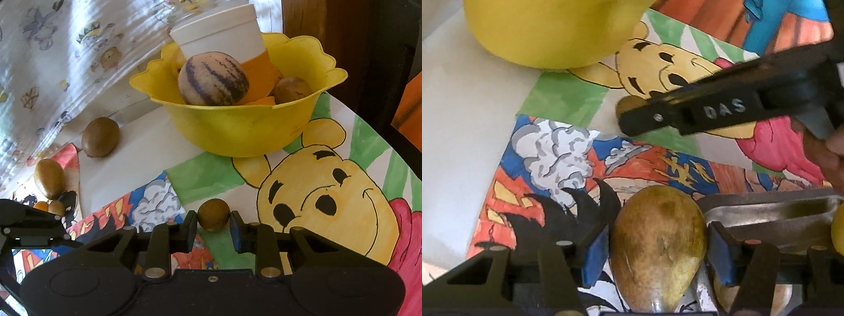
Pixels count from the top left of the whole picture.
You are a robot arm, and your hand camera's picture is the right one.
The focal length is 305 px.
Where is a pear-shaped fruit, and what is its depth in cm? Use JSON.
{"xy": [657, 249], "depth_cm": 12.3}
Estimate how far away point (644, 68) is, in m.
0.313
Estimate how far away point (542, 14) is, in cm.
17.9
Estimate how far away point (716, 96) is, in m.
0.151
